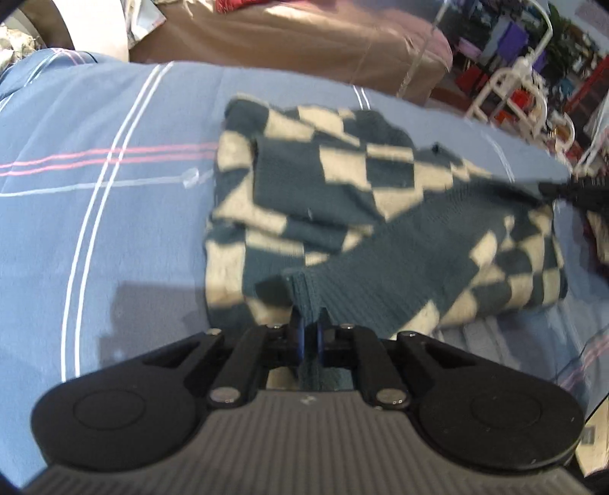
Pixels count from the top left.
how far away is point (428,87) from point (257,40)
(Unit: metres)

0.793

I need to know which is nearer the camera, point (403,321) or point (428,87).

point (403,321)

Range to point (327,83) in metres?

0.375

What's farther from the viewpoint: point (188,384) or point (257,40)?

point (257,40)

Could you work out the distance between point (327,83) and point (249,365) in metres?

0.410

Depth estimate for point (249,365), please. (Unit: metres)

0.073

I'd like the distance from the camera to point (433,66). (Unit: metres)

0.941

